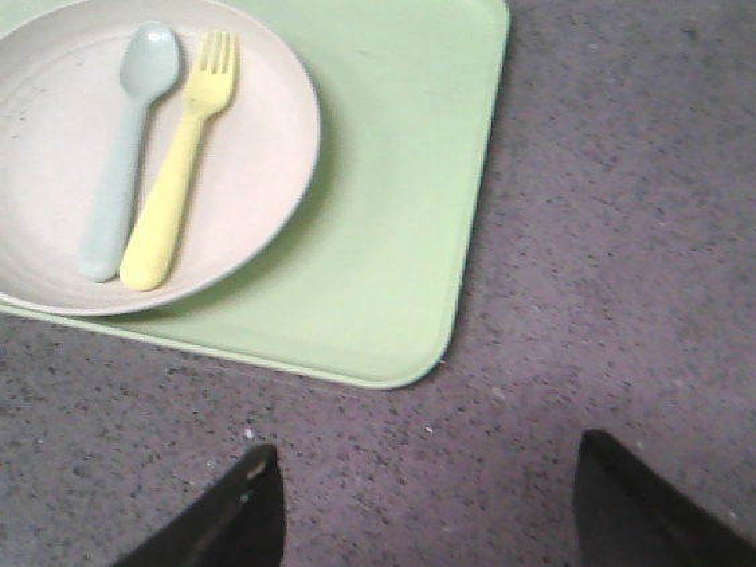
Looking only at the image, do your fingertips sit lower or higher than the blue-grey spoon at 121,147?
lower
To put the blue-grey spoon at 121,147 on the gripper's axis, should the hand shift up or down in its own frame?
up
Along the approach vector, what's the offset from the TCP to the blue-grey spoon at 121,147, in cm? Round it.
26 centimeters
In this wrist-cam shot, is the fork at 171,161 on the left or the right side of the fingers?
left
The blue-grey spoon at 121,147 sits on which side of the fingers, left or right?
left
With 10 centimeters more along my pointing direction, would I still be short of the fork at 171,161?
yes
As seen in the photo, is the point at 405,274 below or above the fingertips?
above
